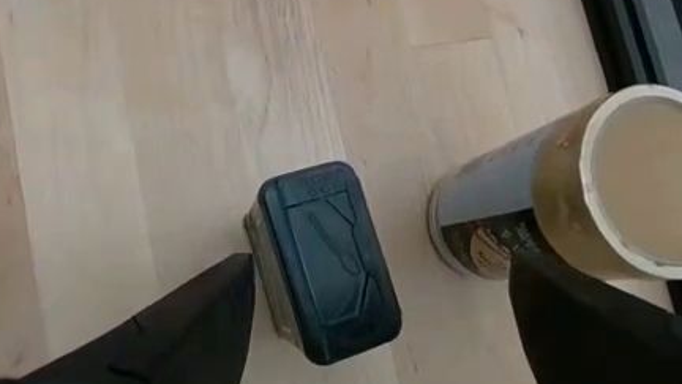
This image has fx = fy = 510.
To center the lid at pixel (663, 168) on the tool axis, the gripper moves 8.9 centimetres to the right and 0.8 centimetres up.
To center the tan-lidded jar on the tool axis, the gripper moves 7.0 centimetres to the right and 0.3 centimetres up.
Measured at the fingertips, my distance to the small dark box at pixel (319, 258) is 4.7 centimetres.
